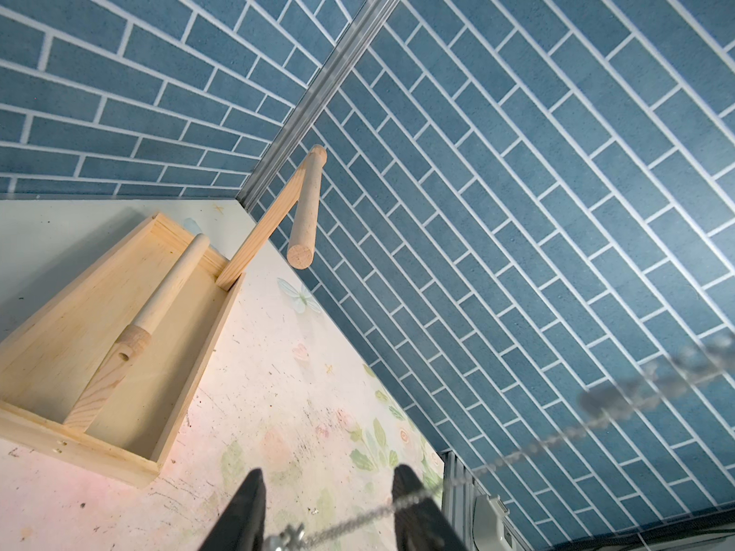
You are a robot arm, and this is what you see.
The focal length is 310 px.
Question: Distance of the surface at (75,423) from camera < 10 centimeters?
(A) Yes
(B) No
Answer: B

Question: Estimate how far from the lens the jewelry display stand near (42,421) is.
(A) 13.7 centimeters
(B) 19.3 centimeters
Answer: B

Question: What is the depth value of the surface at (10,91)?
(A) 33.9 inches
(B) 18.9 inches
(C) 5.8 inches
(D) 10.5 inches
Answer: D

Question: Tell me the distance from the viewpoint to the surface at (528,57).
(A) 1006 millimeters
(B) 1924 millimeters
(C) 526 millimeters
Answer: C

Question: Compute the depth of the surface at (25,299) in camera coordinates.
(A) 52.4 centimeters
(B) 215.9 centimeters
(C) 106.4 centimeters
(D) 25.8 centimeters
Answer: D

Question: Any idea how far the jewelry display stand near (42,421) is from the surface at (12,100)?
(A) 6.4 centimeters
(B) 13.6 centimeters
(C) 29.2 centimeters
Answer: C

